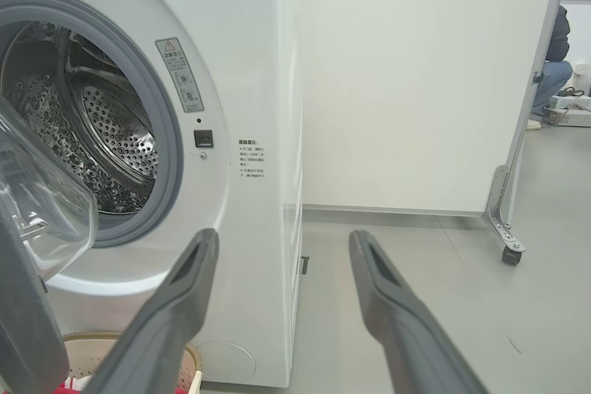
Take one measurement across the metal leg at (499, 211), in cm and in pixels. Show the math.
True size: about 24.3 cm
Opposite edges: (493, 178), (509, 264)
Size in pixels = sqrt((509 - 493)^2 + (264 - 178)^2) = 87 px
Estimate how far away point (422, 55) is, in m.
0.802
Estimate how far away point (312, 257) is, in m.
0.906
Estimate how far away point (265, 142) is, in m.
0.353
